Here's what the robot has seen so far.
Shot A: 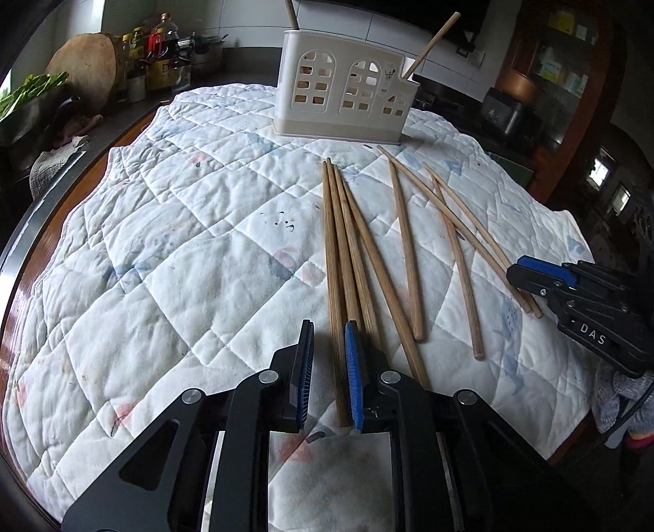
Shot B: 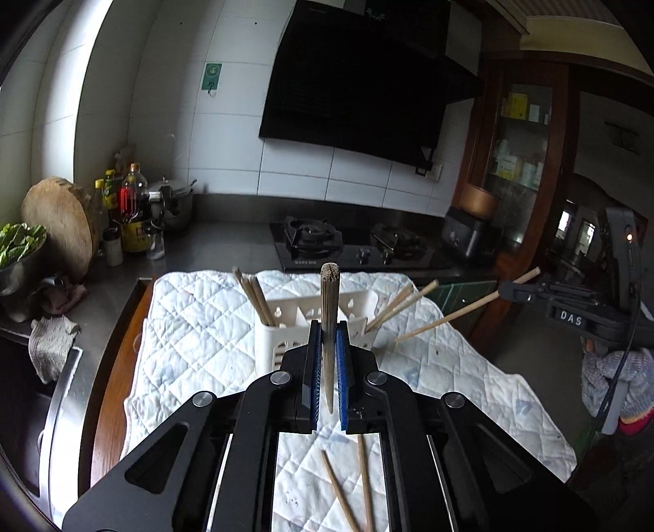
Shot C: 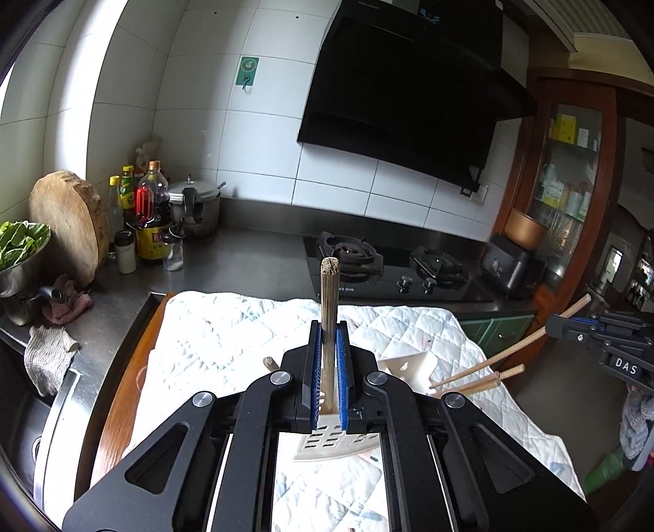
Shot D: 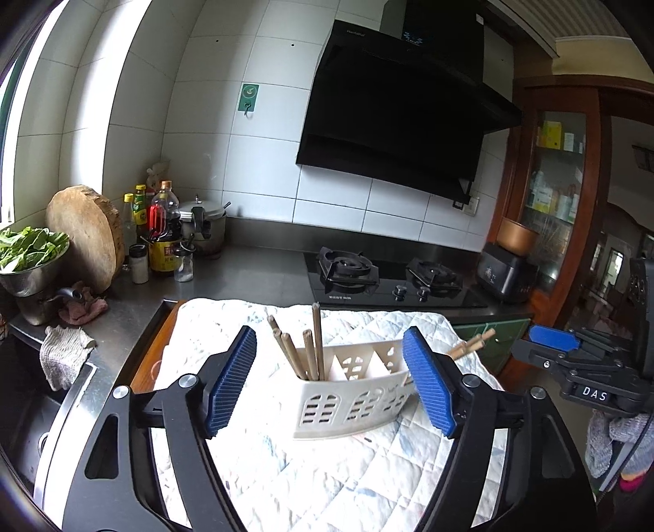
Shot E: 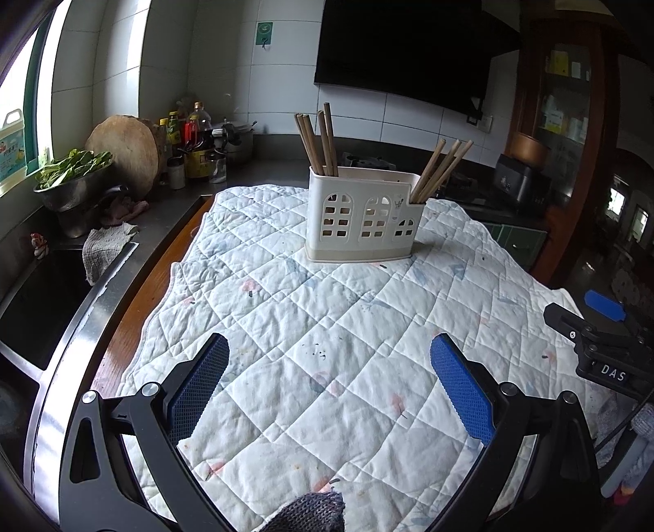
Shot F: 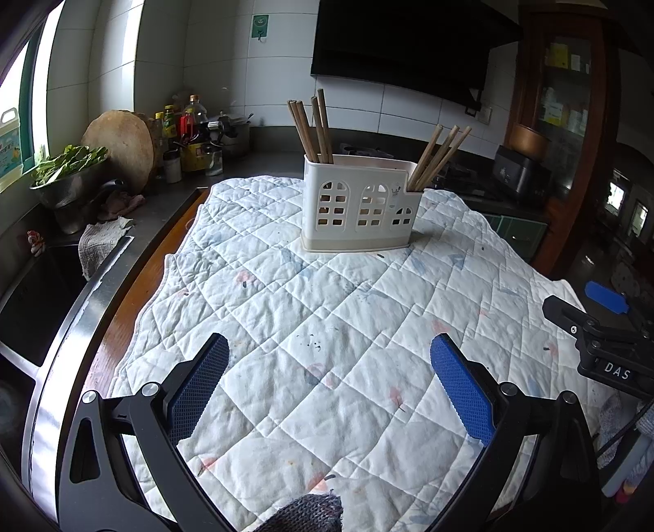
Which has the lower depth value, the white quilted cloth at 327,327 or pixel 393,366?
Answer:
pixel 393,366
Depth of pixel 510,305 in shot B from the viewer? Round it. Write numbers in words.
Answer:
one hundred ten centimetres
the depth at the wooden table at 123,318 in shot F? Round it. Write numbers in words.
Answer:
twenty-six centimetres
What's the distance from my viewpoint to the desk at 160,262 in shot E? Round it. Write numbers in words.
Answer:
thirty-nine centimetres
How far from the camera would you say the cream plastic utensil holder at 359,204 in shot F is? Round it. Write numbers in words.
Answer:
thirty-seven centimetres
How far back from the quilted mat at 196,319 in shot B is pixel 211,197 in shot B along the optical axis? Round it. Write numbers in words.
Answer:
fifty-five centimetres
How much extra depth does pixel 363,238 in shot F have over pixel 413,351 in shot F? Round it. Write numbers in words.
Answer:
fifteen centimetres
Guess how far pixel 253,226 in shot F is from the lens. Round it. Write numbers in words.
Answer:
forty-seven centimetres
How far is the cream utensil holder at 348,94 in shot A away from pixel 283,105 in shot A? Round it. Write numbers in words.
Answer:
eight centimetres
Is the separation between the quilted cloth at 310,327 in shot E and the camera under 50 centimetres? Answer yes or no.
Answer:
yes
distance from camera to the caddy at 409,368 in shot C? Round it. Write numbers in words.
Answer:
thirty-two centimetres
